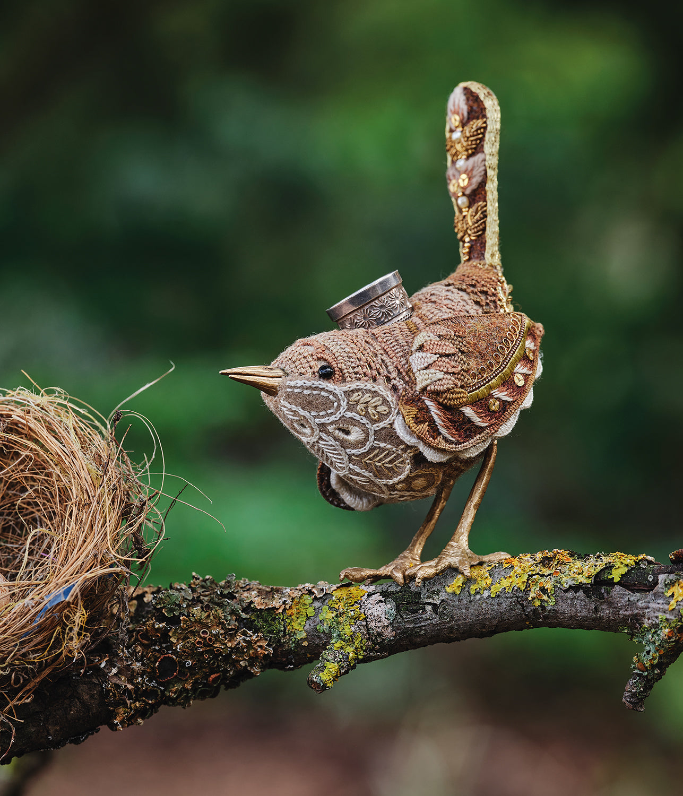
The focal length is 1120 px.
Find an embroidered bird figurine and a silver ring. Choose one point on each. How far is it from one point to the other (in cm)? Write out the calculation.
Embroidered bird figurine: pixel (420, 369), depth ≈ 28.2 cm
Silver ring: pixel (373, 305), depth ≈ 29.7 cm
Difference across the image ≈ 2.1 cm
Depth difference = 29.7 - 28.2 = 1.5 cm
Straight-line distance = √(difference across the image² + depth difference²) = √(2.1² + 1.5²) = 2.6 cm
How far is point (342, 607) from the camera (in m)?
0.292
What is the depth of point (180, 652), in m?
0.288
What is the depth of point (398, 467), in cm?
29.0
